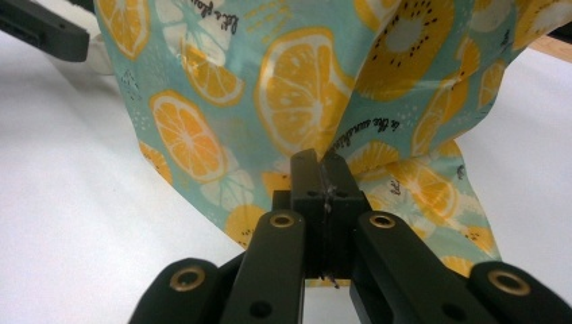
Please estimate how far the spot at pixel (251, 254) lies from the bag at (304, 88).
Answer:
About 7.1 cm.
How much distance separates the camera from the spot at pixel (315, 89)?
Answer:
That's 11.2 cm.
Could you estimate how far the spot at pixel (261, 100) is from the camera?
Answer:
It's 11.8 cm away.
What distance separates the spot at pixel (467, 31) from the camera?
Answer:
Close to 12.2 cm.
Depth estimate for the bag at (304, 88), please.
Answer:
Its depth is about 11.3 cm.
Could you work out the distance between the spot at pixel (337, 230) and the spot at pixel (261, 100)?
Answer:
Roughly 6.3 cm in a straight line.
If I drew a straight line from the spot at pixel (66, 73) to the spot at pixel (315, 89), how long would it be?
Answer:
approx 27.4 cm
